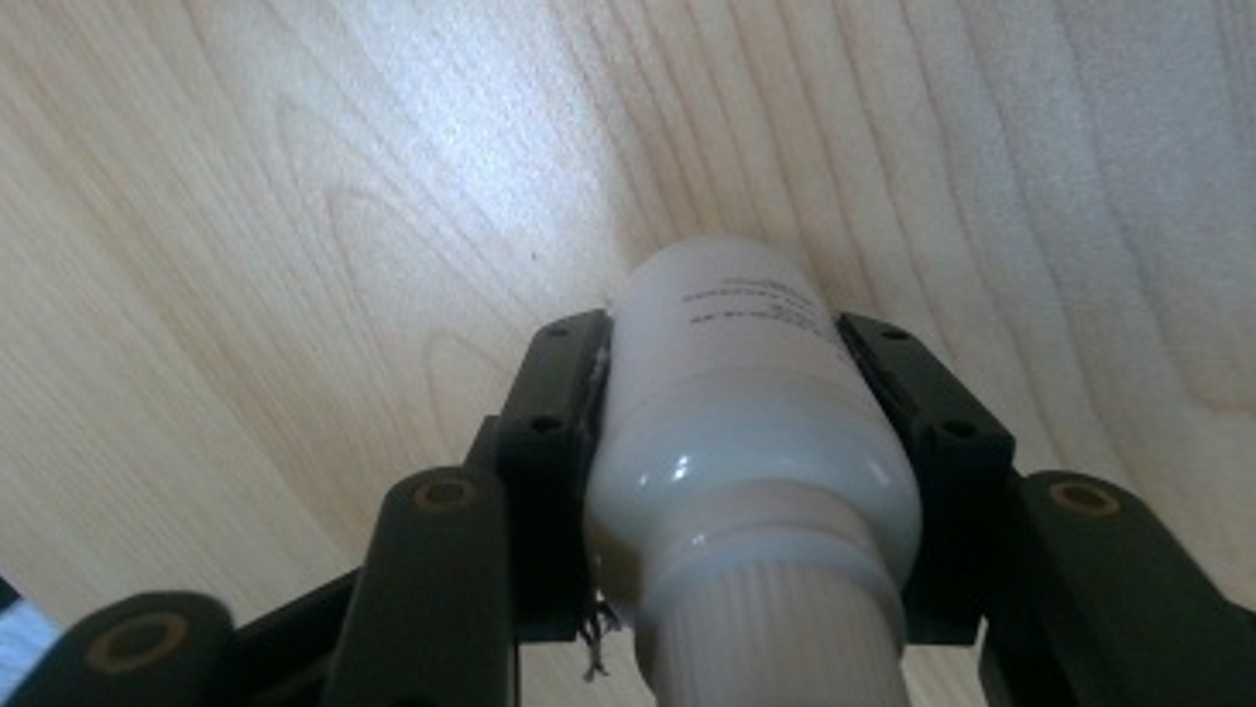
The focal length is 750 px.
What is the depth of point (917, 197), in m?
0.119
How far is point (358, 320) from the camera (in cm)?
13.5
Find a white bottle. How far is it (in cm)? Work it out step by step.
Position in the image: (753, 489)
Edge pixels: (588, 495), (914, 495)
Size in the image = 914 − 588 = 326 px
Real size ≈ 3.1 cm
Depth = focal length × real size / size in the image = 750 × 3.1 / 326 = 7.1 cm
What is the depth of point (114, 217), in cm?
13.0
